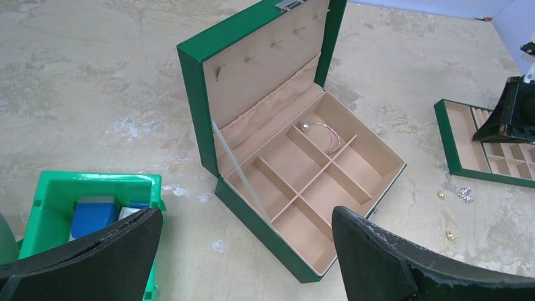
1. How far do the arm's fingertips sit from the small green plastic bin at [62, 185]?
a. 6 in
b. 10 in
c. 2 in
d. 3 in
b
